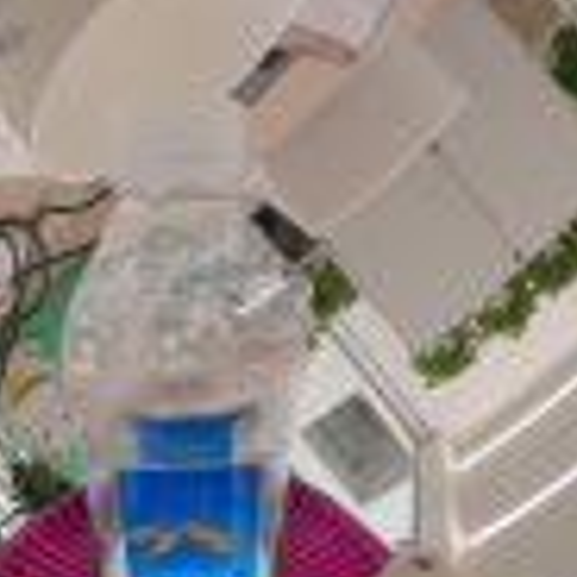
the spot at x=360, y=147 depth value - 0.88 m.
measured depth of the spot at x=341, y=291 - 2.97 m.
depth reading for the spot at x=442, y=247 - 2.79 m.
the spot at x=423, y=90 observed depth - 0.86 m.
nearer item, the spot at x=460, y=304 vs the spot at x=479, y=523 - The spot at x=460, y=304.
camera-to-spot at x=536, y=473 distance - 6.76 m.
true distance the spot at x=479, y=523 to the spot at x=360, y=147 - 7.22 m.
